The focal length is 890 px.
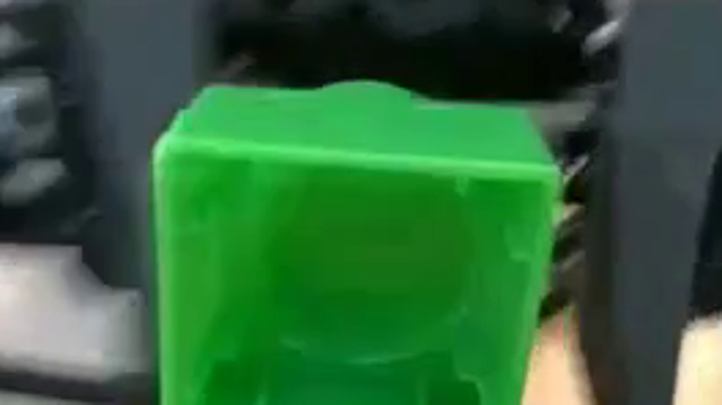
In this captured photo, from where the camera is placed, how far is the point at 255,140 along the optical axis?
0.08 meters

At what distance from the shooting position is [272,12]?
156 millimetres

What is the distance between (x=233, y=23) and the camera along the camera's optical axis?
154 millimetres

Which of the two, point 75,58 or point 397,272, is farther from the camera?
point 75,58

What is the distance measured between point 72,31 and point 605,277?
3.35 inches

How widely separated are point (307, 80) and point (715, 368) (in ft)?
1.36

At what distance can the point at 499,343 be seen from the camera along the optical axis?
8.0 cm

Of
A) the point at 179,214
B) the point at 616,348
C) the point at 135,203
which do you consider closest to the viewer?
the point at 179,214

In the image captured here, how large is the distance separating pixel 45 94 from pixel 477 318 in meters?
0.09

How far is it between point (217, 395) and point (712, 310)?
0.10 m

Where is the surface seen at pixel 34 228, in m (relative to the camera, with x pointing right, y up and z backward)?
(-0.059, -0.005, -0.160)

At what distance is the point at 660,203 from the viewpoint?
11.5 cm

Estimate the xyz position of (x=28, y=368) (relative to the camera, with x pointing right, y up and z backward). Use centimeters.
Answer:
(-22.0, -11.0, -57.7)

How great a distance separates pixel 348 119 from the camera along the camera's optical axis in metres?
0.09

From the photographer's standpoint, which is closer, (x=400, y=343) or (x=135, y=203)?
(x=400, y=343)

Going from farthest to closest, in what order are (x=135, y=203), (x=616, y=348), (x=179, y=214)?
(x=135, y=203) > (x=616, y=348) > (x=179, y=214)

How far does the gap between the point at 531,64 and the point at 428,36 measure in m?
0.02

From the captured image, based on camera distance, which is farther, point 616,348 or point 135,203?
point 135,203

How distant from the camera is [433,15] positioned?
0.15 m

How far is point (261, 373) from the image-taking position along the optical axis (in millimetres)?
86

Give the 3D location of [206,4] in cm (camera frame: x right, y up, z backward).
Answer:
(-2.3, 2.9, -13.7)

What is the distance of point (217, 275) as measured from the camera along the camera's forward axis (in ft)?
0.26
